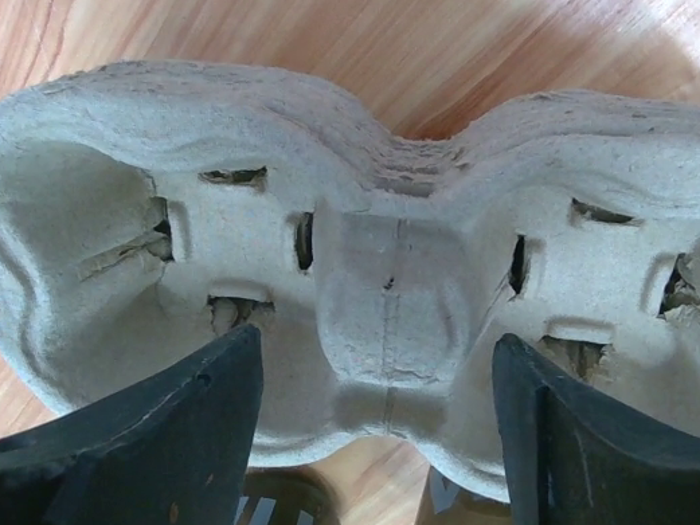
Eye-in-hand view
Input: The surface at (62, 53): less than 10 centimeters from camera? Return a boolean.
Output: False
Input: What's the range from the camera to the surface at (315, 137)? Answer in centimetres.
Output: 12.3
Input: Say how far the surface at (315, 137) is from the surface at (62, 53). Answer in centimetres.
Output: 13.6
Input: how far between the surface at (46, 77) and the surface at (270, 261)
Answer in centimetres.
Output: 11.2
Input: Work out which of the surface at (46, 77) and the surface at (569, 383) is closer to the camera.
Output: surface at (569, 383)
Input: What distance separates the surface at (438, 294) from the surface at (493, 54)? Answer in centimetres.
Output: 9.1
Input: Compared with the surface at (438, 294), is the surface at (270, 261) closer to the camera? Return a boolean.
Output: False
